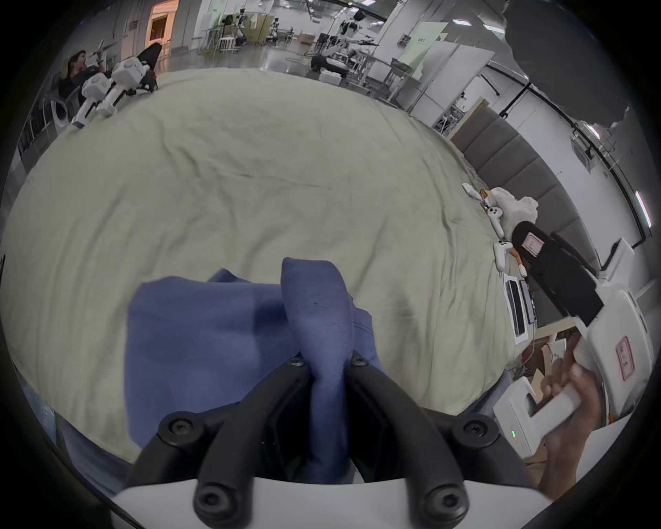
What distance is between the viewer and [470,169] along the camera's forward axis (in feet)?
2.31

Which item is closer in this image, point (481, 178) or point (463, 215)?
point (463, 215)

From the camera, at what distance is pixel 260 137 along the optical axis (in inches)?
11.39

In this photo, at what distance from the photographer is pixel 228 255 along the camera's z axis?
0.19m

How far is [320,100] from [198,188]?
1.697 ft

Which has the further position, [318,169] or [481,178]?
[481,178]

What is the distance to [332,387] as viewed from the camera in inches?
3.17

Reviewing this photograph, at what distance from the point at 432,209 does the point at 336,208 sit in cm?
24.7

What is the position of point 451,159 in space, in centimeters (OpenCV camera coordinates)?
(50.7, -44.7, 64.4)

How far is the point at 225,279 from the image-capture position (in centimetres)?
17.1

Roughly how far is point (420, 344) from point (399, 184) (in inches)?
12.35

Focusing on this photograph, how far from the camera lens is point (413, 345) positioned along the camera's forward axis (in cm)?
22.1

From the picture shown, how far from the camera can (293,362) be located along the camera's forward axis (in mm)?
88

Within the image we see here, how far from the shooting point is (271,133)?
305 mm

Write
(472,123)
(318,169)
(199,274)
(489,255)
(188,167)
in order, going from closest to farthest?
(199,274) < (188,167) < (318,169) < (489,255) < (472,123)

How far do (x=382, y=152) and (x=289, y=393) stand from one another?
50.2cm

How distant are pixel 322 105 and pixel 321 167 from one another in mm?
340

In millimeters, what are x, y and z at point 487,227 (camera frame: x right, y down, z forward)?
(524, -127, 509)

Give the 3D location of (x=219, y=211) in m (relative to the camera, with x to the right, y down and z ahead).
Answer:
(-0.133, -0.063, 0.203)

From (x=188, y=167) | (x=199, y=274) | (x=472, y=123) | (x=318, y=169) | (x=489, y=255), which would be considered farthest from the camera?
(x=472, y=123)

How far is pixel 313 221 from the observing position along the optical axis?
246mm

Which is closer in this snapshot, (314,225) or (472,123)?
(314,225)
